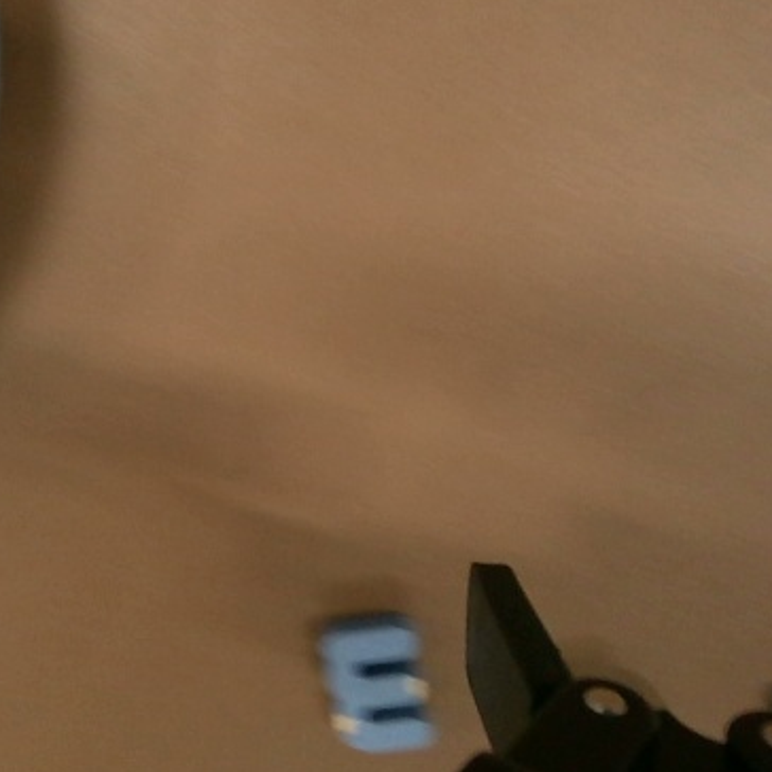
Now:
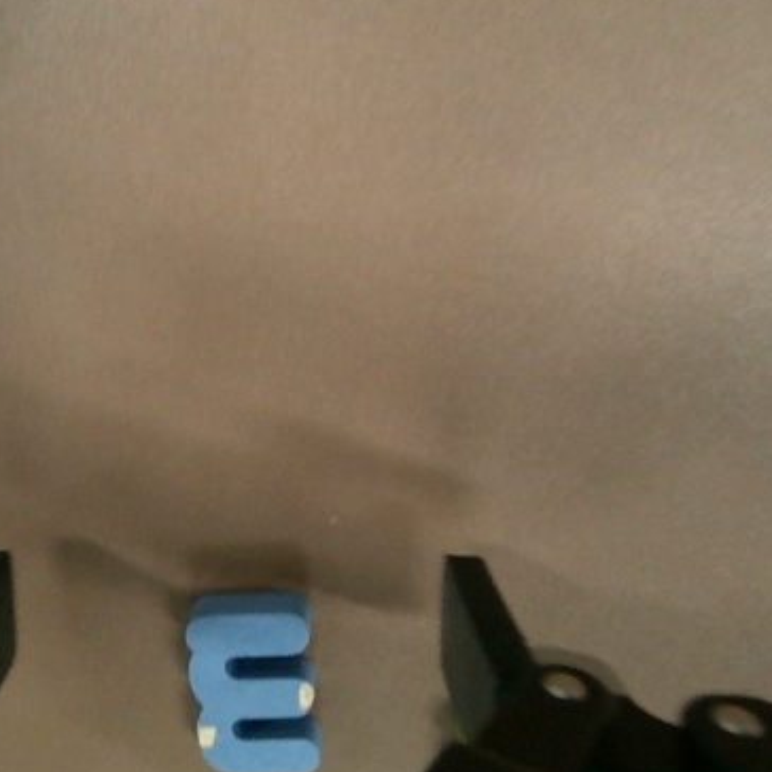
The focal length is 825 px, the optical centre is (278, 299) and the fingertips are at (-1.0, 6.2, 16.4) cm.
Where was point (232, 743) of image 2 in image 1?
[365, 727]
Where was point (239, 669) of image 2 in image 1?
[365, 672]
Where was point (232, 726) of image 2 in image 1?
[363, 714]
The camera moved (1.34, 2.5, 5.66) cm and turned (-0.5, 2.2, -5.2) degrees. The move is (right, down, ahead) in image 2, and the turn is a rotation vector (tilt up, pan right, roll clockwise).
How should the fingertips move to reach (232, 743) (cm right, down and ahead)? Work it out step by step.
In image 1: (365, 727)
Lens distortion: small
Without the rotation = (365, 727) rotated by (0.5, -2.2, 5.2) degrees = (294, 722)
Shift in x = 294 - 232 = 62 px
Pixels from centre = 294 - 278 = 16 px
Depth = (focal length · move right - pixels from centre · move ahead) / shift = (825 · 1.34 - 16 · 5.66) / 62 = (1105.5 - 90.56) / 62 = 1014.94 / 62 = 16.4 cm
Right of the camera = (x - centre x) · depth / focal length = (232 - 278) · 16.4 / 825 = -0.9 cm
Down from the camera = (y - centre y) · depth / focal length = (743 - 299) · 16.4 / 825 = 8.8 cm
From the fingertips = (right, down, depth) - fingertips = (-0.9, 8.8, 16.4) - (-1.0, 6.2, 16.4) = (0.1, 2.6, 0.0) cm
Is that point where the fingertips would close? no
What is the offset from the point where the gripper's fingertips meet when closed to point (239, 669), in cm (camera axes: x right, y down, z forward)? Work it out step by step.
In image 1: (365, 672)
Lens distortion: small
Without the rotation = (365, 672) rotated by (0.5, -2.2, 5.2) degrees = (299, 667)
Shift in x = 299 - 239 = 60 px
Pixels from centre = 299 - 278 = 21 px
Depth = (focal length · move right - pixels from centre · move ahead) / shift = (825 · 1.34 - 21 · 5.66) / 60 = (1105.5 - 118.86) / 60 = 986.64 / 60 = 16.4 cm
Right of the camera = (x - centre x) · depth / focal length = (239 - 278) · 16.4 / 825 = -0.8 cm
Down from the camera = (y - centre y) · depth / focal length = (669 - 299) · 16.4 / 825 = 7.4 cm
From the fingertips = (right, down, depth) - fingertips = (-0.8, 7.4, 16.4) - (-1.0, 6.2, 16.4) = (0.2, 1.2, 0.0) cm
Is that point where the fingertips would close? maybe
